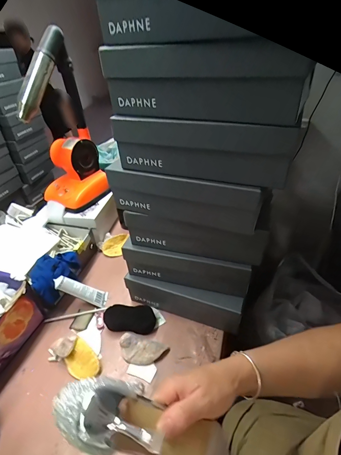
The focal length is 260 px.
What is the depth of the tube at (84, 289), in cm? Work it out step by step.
Edges: (53, 281), (107, 301)
Real span ≈ 15.3 cm
Span in the image = √((107 - 53)² + (301 - 281)²) = 58 px
Depth = focal length × real span / span in the image = 260 × 15.3 / 58 = 68.6 cm
